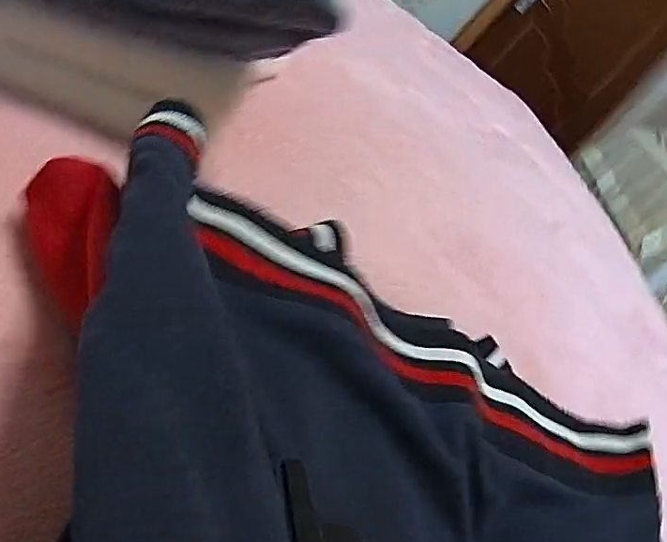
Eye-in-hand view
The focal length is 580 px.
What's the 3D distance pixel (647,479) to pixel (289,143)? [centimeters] Around 27.3 cm.
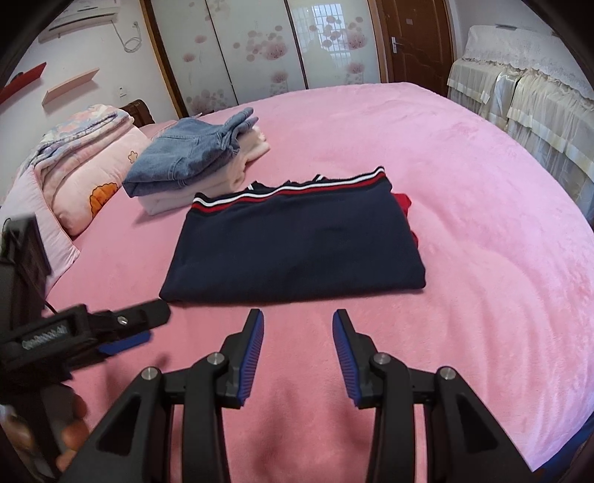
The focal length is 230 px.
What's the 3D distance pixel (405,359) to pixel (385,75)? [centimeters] Around 224.2 cm.
